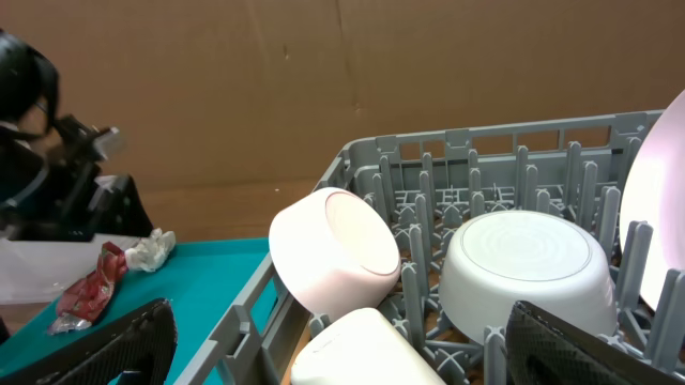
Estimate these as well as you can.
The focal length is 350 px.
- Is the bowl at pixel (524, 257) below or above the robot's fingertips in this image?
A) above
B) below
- A) above
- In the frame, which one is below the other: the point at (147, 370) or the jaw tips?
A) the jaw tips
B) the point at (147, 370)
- B) the point at (147, 370)
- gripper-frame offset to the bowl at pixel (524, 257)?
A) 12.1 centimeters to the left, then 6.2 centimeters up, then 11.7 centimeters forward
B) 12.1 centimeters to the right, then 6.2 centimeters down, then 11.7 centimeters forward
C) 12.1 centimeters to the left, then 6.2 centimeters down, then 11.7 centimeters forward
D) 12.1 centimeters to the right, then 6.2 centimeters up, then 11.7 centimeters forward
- B) 12.1 centimeters to the right, then 6.2 centimeters down, then 11.7 centimeters forward
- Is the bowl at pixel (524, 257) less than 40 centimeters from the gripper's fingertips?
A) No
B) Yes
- B) Yes
